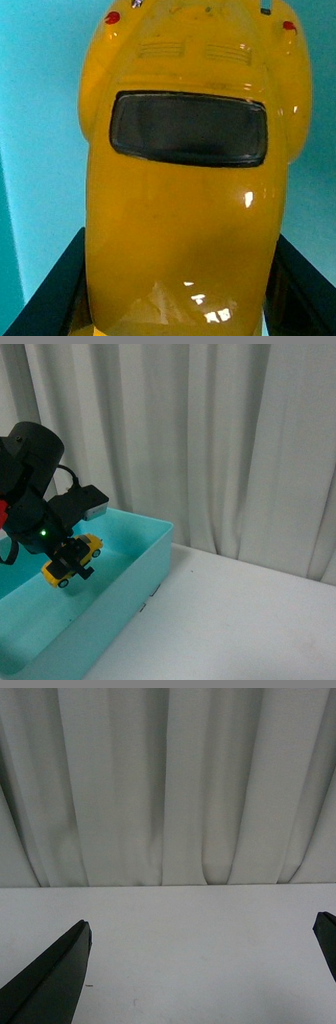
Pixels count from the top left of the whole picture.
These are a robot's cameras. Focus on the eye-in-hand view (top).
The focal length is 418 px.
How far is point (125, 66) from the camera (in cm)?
7.7
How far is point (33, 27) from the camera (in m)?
0.191
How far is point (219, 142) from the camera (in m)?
0.070
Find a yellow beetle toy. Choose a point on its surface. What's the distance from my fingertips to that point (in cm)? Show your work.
Where the fingertips would meet: pixel (167, 231), depth: about 10.2 cm
Yellow beetle toy: pixel (182, 202), depth: about 7.1 cm
Ahead = object depth - fingertip depth = 7.1 - 10.2 = -3.1 cm
Right of the fingertips: about 0.0 cm
Down from the fingertips: about -1.1 cm
Straight-line distance = sqrt(ahead^2 + right^2 + down^2) = sqrt((-3.1)^2 + 0.0^2 + (-1.1)^2) = 3.3 cm
